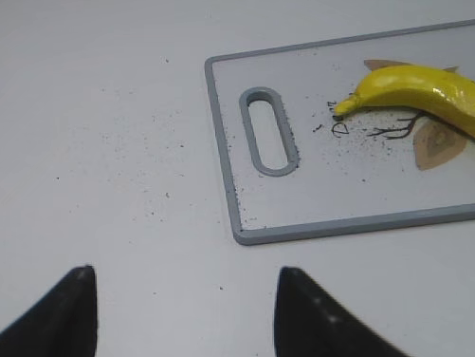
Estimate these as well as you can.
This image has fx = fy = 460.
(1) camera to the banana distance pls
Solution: about 398 millimeters
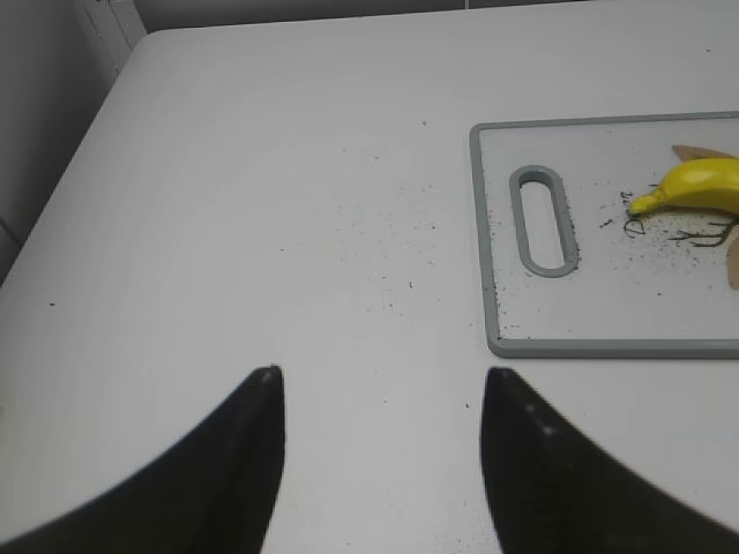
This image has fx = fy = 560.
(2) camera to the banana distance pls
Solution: about 400 millimeters
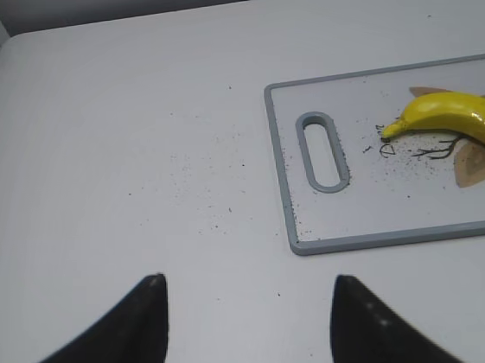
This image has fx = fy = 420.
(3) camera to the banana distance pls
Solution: about 397 millimeters
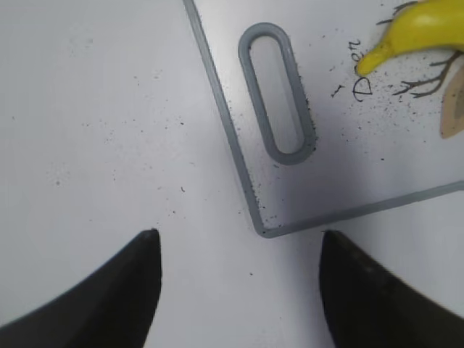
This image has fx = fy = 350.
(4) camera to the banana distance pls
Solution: about 236 millimeters
